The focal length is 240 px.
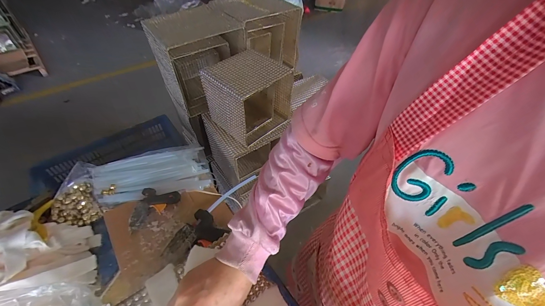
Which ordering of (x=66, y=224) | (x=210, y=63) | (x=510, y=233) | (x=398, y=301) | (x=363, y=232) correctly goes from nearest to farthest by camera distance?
1. (x=510, y=233)
2. (x=398, y=301)
3. (x=363, y=232)
4. (x=66, y=224)
5. (x=210, y=63)

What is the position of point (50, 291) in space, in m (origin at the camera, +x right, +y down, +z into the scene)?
(-0.465, 0.289, 0.508)

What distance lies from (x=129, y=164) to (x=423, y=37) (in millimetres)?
900

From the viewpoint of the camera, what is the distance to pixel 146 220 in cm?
71.3

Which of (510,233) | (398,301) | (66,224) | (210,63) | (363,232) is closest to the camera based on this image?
(510,233)

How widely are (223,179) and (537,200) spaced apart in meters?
1.02

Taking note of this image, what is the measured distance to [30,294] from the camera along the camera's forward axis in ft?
1.62

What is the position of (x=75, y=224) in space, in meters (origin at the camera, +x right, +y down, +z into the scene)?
(-0.575, 0.209, 0.709)

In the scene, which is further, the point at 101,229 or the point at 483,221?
the point at 101,229

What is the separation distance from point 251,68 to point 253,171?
1.524 feet

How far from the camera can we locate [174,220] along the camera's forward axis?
2.335ft

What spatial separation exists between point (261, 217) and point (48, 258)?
0.63m

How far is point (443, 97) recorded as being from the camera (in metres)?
0.19

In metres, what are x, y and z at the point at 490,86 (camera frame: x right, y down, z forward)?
(0.149, -0.046, 0.167)

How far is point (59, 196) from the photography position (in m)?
0.75

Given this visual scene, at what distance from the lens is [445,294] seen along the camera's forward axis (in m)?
0.17

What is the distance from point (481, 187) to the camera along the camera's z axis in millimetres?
172

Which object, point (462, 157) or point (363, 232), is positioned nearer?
point (462, 157)

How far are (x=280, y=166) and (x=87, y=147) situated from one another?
162.1 centimetres

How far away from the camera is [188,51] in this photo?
2.864 ft

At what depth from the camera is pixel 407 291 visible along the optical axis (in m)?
0.16

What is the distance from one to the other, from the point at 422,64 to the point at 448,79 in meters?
0.04
